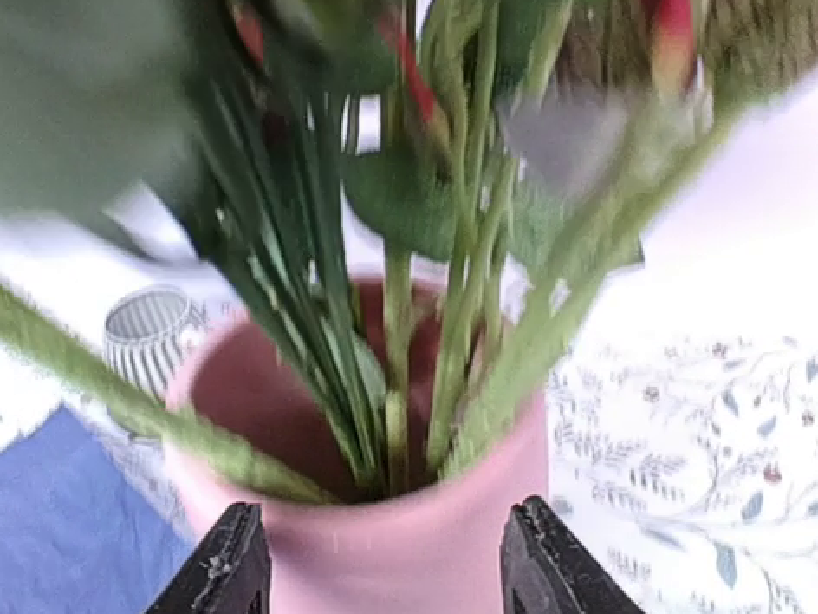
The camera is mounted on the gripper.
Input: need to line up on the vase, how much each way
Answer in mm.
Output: 4 mm right, 15 mm down.
